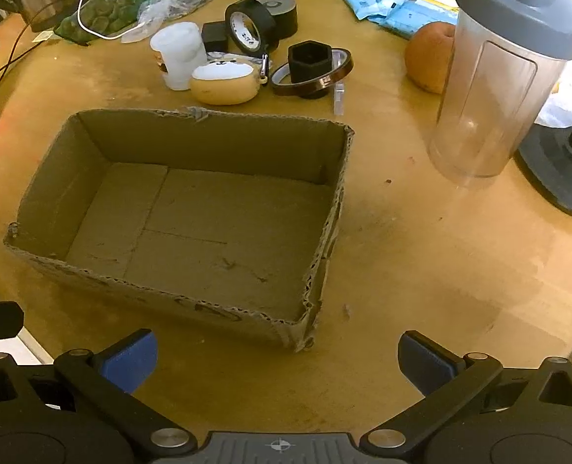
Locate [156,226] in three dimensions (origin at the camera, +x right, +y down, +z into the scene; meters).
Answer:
(-0.105, -0.005, 0.288)

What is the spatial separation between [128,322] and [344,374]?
16.1 centimetres

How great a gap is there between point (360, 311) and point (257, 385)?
8.7 cm

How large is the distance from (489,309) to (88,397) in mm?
261

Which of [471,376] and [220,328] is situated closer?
[471,376]

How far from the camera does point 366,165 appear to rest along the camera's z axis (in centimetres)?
30.7

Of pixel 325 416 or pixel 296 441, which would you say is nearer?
pixel 296 441

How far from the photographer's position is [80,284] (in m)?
0.24

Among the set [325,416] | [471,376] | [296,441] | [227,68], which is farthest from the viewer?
[227,68]

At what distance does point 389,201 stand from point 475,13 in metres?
0.16

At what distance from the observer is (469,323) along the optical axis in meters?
0.24

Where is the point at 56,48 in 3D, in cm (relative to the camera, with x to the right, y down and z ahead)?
(-38.7, -31.6, 48.5)

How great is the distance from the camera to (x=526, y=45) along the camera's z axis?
0.503ft

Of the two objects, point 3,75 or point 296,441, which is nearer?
point 296,441

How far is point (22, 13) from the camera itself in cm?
50.9

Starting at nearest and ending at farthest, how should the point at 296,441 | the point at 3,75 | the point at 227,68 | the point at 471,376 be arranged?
the point at 296,441, the point at 471,376, the point at 227,68, the point at 3,75

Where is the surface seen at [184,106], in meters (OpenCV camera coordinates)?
(-0.105, -0.132, 0.362)

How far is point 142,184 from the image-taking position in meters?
0.31

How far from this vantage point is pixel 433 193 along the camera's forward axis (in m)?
0.29

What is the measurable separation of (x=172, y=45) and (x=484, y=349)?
38.6cm

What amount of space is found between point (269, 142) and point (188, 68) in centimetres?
16.5

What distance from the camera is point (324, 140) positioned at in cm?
24.8

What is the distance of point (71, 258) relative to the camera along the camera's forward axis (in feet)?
0.92
